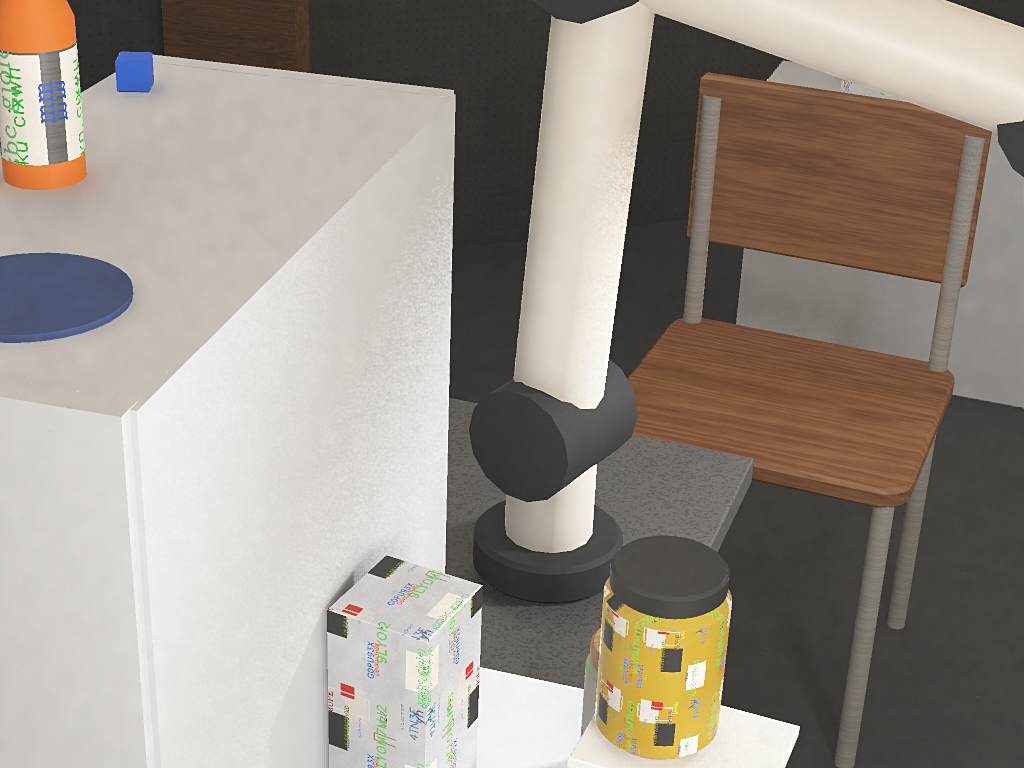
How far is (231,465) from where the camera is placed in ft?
2.928

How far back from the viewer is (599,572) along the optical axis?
1449 mm

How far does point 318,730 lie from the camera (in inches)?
43.55

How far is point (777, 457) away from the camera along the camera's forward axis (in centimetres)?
234.8

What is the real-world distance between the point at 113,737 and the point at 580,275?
0.598 meters

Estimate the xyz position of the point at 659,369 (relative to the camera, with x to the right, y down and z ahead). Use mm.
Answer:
(216, -21, 2572)

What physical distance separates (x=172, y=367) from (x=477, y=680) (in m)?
0.404

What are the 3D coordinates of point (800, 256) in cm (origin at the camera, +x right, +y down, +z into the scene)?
(43.0, -19.0, 261.9)

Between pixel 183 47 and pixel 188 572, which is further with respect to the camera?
pixel 183 47

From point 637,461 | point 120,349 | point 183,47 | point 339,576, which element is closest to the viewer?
point 120,349

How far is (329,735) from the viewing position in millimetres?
1120

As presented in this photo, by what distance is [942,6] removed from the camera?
4.008 feet

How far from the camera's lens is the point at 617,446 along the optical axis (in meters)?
1.448

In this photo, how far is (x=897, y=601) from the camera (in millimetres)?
2784

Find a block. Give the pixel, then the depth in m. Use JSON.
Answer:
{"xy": [134, 71], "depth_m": 1.165}

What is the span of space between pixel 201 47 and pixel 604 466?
221.5cm

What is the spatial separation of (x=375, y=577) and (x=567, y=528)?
1.187 ft

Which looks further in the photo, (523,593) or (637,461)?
(637,461)
